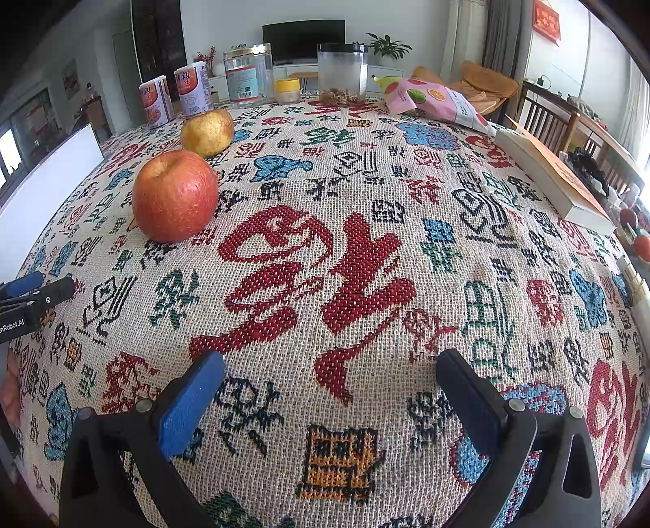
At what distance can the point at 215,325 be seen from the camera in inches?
4.76

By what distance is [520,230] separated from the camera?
15.8 centimetres

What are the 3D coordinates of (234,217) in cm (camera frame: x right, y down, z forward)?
(-6.8, -4.5, 16.9)

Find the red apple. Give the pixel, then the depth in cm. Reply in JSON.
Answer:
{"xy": [175, 196], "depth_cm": 12.7}

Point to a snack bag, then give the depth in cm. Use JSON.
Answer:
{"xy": [435, 102], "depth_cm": 28.8}

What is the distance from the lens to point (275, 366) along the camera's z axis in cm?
10.8

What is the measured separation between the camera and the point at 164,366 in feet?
0.345

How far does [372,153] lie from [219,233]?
0.544ft

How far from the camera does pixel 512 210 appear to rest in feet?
0.565

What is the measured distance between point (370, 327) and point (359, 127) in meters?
0.270

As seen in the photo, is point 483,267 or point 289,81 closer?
point 483,267

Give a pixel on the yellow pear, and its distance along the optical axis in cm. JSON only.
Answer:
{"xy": [207, 132], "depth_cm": 20.9}

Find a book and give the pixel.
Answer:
(553, 175)

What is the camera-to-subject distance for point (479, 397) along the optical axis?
66 millimetres

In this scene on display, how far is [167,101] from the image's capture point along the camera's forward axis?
35.6 cm

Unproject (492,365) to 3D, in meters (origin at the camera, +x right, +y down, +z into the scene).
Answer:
(0.085, 0.045, 0.104)

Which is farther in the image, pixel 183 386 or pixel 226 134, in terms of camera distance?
pixel 226 134

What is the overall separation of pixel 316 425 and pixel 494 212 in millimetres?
196

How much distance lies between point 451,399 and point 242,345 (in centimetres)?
9.9

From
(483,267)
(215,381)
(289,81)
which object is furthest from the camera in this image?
(289,81)

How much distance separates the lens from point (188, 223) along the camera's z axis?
5.63 inches
